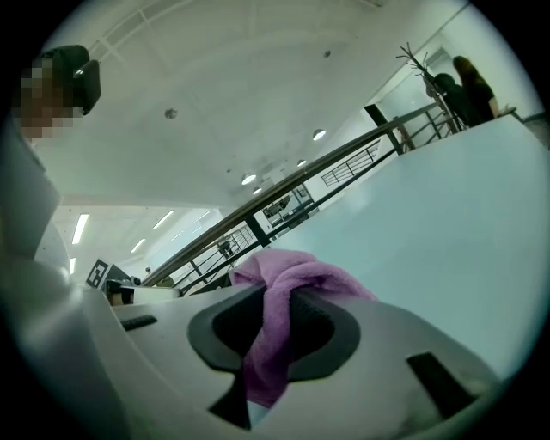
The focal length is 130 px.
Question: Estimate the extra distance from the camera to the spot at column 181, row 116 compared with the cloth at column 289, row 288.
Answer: About 1.74 meters further away.

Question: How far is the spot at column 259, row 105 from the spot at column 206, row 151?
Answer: Roughly 1.89 meters in a straight line.

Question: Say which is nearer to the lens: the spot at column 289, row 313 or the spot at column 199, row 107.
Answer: It's the spot at column 289, row 313.

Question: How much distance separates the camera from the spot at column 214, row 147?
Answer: The camera is 3.17 meters from the spot at column 214, row 147.

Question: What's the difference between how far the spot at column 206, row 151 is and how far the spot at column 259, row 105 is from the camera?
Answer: The spot at column 206, row 151 is 0.41 meters farther back.

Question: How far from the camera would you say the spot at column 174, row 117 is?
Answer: Close to 1.34 meters.

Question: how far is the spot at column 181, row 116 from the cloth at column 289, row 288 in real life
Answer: approx 3.30 meters

